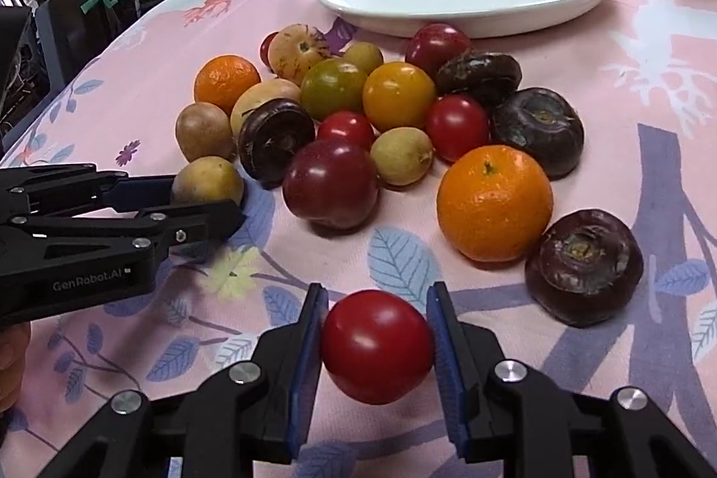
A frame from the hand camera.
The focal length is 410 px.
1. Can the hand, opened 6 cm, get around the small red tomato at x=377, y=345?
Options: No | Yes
Yes
